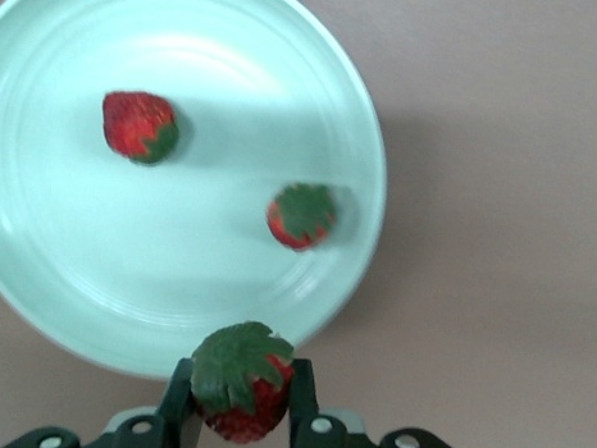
Point to the plate, then give the depth in centimeters.
Answer: (1, 259), 23.6 cm
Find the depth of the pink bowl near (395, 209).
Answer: Not visible
